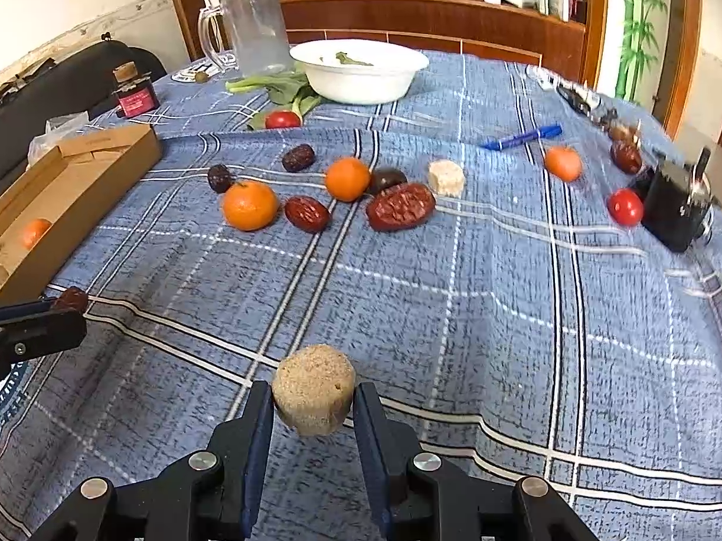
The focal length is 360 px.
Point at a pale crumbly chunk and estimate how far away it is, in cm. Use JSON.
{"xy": [313, 389], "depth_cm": 11.0}
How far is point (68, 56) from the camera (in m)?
0.959
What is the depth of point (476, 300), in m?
0.178
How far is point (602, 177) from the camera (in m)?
0.226
